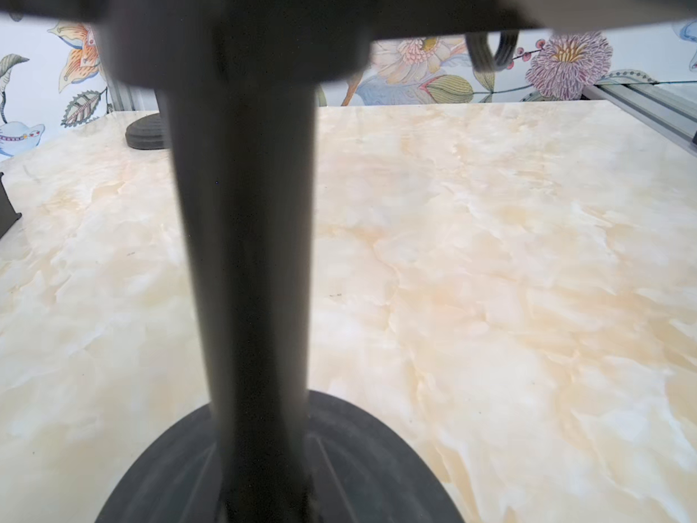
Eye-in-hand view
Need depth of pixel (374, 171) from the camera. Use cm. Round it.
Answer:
35 centimetres
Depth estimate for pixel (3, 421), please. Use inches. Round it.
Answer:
5 inches
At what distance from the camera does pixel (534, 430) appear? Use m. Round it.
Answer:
0.16 metres
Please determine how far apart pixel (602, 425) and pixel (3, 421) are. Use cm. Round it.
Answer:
24 centimetres
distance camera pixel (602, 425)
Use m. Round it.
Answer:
0.16 metres
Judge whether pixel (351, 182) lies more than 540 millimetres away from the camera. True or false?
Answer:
false
